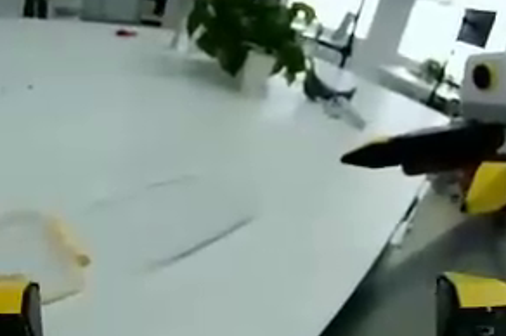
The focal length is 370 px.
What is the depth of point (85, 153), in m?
0.456
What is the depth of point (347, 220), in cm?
50.2
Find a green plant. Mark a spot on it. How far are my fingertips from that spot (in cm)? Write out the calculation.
Where the fingertips would meet: pixel (233, 256), depth ≈ 12.4 cm
Green plant: pixel (238, 21), depth ≈ 89.4 cm
Forward = object depth − fingertip depth = 89.4 − 12.4 = 77.0 cm
Right of the fingertips ≈ -0.4 cm
Down from the fingertips ≈ -28.2 cm
Distance = √(forward² + right² + down²) = √(77.0² + (-0.4)² + (-28.2)²) = 82.0 cm
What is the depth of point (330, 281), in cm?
36.6
